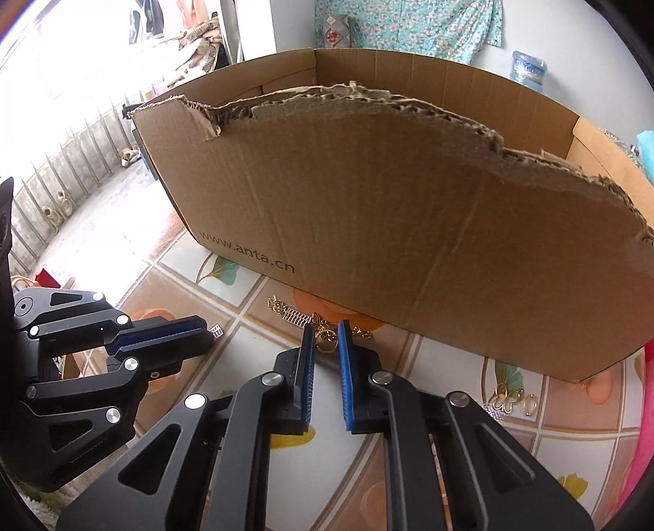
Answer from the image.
Which is closer to where the photo was taken from, point (434, 284) or point (269, 314)? Return JSON.
Answer: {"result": "point (434, 284)"}
I'm wondering how far point (434, 284) is from point (241, 118). (Unit: cm) Return JSON.
Answer: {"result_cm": 8.6}
Would you say point (259, 329) or point (241, 118) is farther from the camera? Return JSON.
Answer: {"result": "point (259, 329)"}
Please compute the straight-line distance between point (259, 329) and point (212, 415). (Unit: cm) Return JSON.
Answer: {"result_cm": 7.4}
Depth estimate for point (496, 98), please. (Unit: cm) Return JSON.
Answer: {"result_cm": 15.5}
Which is the far one, point (212, 415) or point (145, 231)? Return JSON.
Answer: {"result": "point (145, 231)"}
